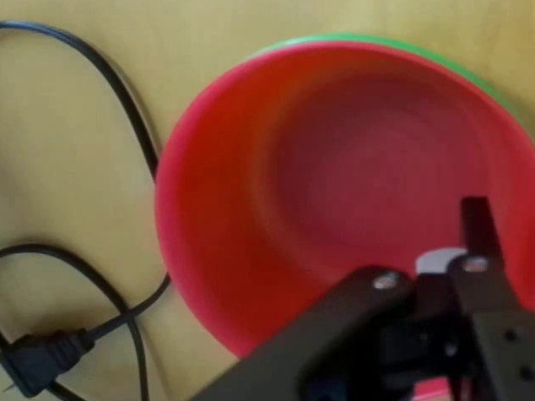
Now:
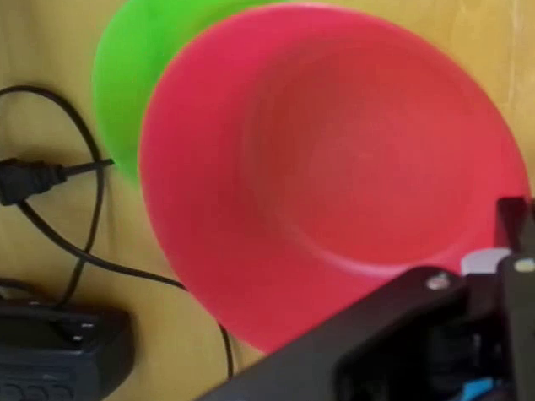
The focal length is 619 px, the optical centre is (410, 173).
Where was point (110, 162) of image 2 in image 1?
[141, 308]
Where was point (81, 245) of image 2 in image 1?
out of view
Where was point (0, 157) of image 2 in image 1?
[10, 338]
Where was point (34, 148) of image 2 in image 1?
[46, 317]
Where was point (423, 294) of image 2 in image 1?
on the gripper
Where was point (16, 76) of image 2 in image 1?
out of view
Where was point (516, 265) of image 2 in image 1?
on the gripper
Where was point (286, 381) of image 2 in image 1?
on the gripper
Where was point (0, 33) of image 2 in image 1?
out of view
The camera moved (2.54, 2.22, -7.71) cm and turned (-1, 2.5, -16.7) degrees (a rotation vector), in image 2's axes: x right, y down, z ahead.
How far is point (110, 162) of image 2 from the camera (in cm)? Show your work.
In image 1: (141, 308)
Lens distortion: small
Corrected for the turn = (141, 308) rotated by (1, -2.5, 16.7) degrees = (83, 211)
Disparity in y = 211 − 162 = 49 px
Pixels from centre = 211 − 173 = 38 px
Depth = (focal length × move down − pixels from centre × move ahead) ÷ disparity = (619 × 2.22 − 38 × (-7.71)) ÷ 49 = (1374.18 − (-292.98)) ÷ 49 = 1667.16 ÷ 49 = 34.0 cm
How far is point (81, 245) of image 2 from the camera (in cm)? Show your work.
In image 1: out of view, so can't triangulate
Depth by eye ≈ 36.4 cm
